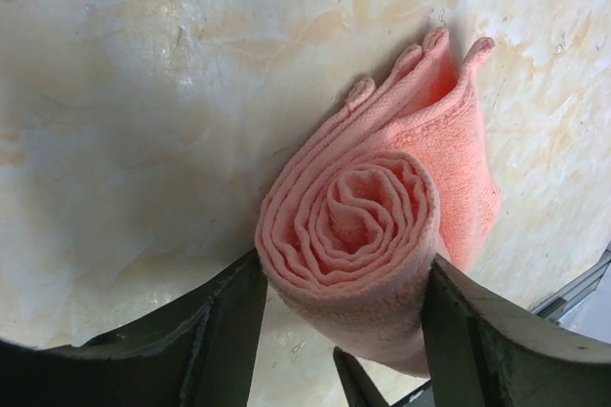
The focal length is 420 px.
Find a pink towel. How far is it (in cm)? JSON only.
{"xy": [385, 197], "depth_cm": 13.1}
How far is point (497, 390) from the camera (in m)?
0.072
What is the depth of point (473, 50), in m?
0.166
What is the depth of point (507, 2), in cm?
18.2
